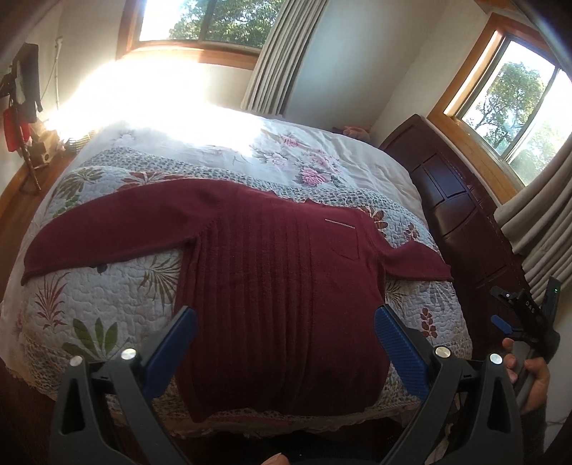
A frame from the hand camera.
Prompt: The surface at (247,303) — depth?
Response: 340 mm

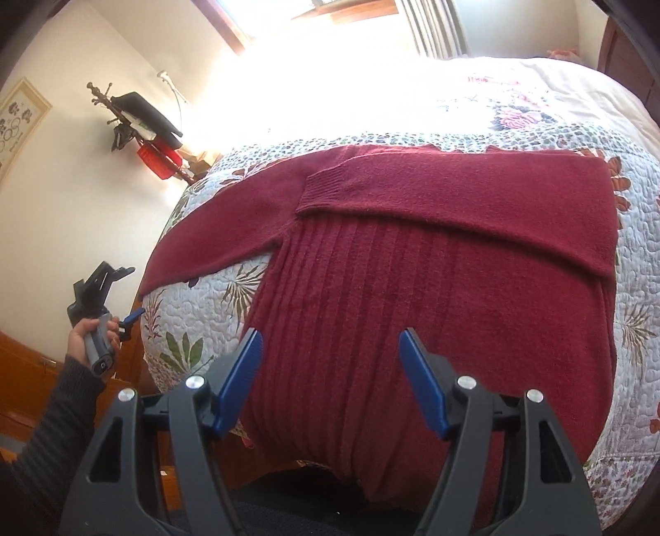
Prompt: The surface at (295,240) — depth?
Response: 328 mm

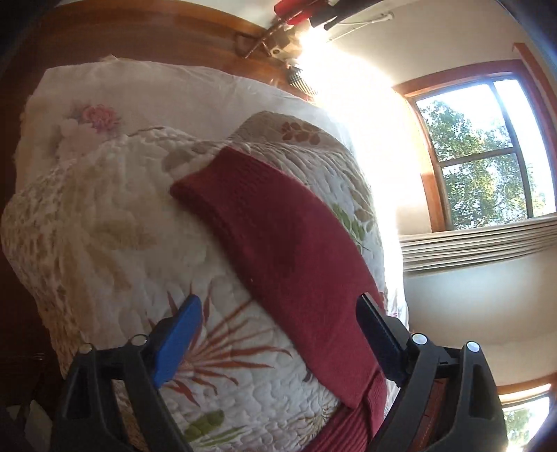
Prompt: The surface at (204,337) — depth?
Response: 109 mm

